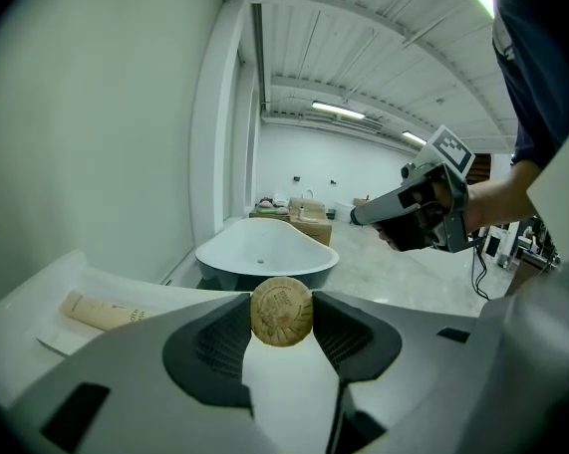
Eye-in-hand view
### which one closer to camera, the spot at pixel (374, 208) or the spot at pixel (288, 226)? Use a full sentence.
In the comparison between the spot at pixel (374, 208) and the spot at pixel (288, 226), the closer to the camera is the spot at pixel (374, 208).

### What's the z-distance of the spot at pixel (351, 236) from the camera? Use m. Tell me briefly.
The spot at pixel (351, 236) sits 2.95 meters from the camera.

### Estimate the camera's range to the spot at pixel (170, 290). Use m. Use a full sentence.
The spot at pixel (170, 290) is at a depth of 0.19 meters.

